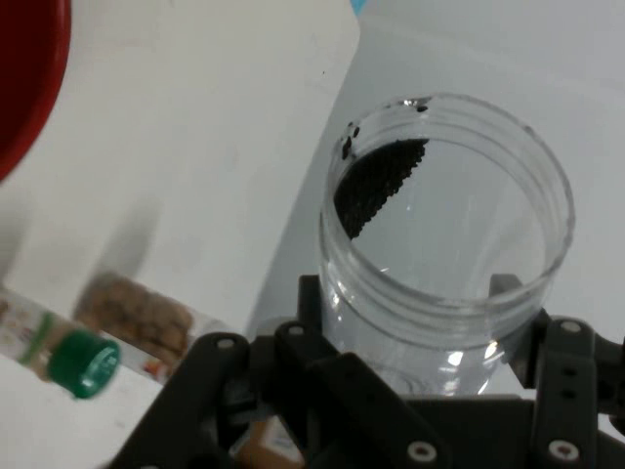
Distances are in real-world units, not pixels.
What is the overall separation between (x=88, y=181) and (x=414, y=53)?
0.819 m

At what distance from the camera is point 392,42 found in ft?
3.673

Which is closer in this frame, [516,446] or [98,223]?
[516,446]

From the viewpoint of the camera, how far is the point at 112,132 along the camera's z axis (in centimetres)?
43.4

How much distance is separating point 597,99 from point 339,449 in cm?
105.7

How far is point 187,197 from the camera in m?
0.570

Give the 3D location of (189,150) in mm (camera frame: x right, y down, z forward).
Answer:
(-113, -76, 543)

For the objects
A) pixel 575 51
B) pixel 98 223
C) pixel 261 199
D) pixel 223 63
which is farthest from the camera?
pixel 575 51

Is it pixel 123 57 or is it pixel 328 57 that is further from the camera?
pixel 328 57

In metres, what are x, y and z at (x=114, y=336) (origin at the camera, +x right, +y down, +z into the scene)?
(-0.153, 0.080, 0.460)

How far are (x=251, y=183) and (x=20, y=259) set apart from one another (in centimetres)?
33.4

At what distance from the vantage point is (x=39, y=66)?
282 millimetres

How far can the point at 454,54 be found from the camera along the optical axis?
108.4 cm

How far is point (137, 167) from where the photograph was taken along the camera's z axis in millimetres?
478

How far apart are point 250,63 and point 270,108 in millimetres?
86

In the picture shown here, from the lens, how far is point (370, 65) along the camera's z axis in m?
1.143

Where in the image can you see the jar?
(445, 245)

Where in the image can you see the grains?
(376, 182)

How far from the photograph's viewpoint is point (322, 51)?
0.749 m
